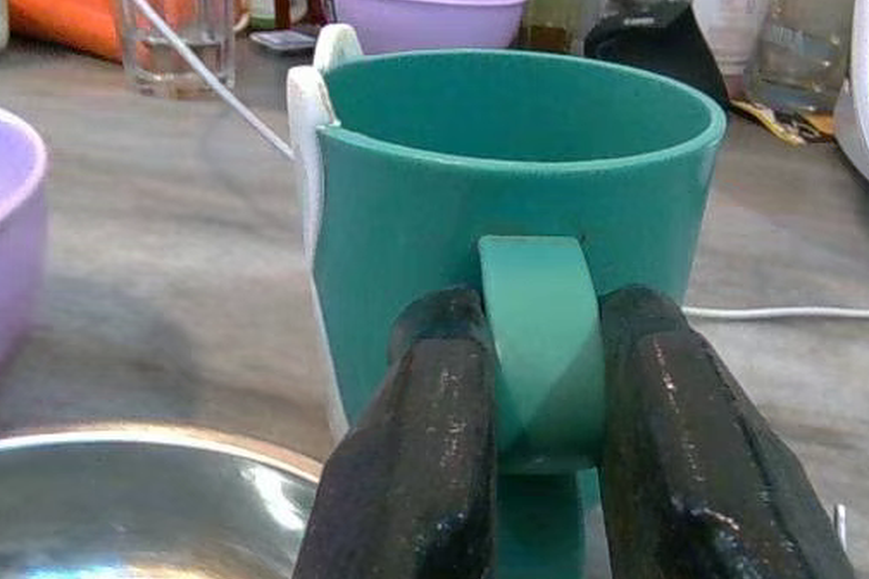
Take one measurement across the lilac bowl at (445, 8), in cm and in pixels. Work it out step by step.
Physical size ≈ 12.9 cm
Edge pixels: (325, 8), (521, 8)
Apparent size = 521 − 325 = 196 px
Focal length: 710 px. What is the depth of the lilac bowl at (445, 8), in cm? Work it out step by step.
Depth = focal length × physical size ÷ apparent size = 710 × 12.9 ÷ 196 = 46.7 cm
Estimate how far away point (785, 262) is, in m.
0.32
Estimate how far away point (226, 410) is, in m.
0.19
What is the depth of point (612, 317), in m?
0.09
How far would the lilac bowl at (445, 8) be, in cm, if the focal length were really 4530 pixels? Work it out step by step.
Depth = focal length × physical size ÷ apparent size = 4530 × 12.9 ÷ 196 = 298.1 cm
